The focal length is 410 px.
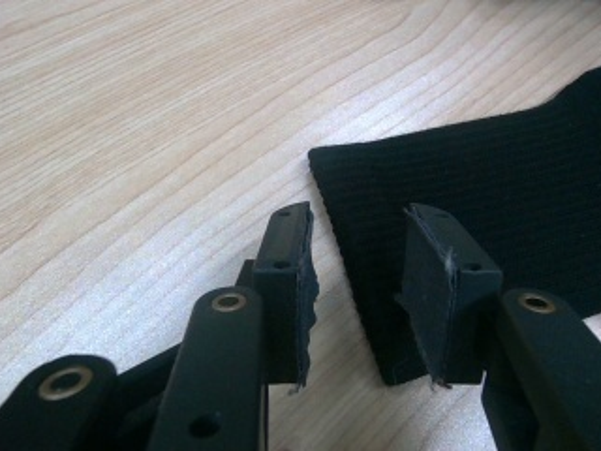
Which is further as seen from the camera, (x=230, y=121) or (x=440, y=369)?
(x=230, y=121)

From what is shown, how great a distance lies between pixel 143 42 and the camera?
0.168m

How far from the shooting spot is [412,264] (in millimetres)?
91

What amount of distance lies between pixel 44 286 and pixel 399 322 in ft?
0.340

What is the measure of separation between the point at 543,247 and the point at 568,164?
0.113ft

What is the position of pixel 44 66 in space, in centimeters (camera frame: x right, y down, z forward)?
(-10.0, -6.2, 16.3)

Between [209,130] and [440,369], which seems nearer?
[440,369]

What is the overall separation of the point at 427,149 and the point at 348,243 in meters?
0.048

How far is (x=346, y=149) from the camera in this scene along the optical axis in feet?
0.451

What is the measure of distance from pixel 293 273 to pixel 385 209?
5.9cm

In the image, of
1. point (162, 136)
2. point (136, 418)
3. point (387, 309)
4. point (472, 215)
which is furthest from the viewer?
point (162, 136)

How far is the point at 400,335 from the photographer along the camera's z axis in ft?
0.325

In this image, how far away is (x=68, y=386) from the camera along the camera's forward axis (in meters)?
0.060

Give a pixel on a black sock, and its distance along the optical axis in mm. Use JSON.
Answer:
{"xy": [534, 217], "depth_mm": 125}

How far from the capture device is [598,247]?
0.120 metres

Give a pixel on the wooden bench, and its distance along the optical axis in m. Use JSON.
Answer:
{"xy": [109, 141], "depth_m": 0.146}

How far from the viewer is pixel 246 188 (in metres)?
0.136

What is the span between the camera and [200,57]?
163mm

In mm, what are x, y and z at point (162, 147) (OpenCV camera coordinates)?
(-48, -27, 145)
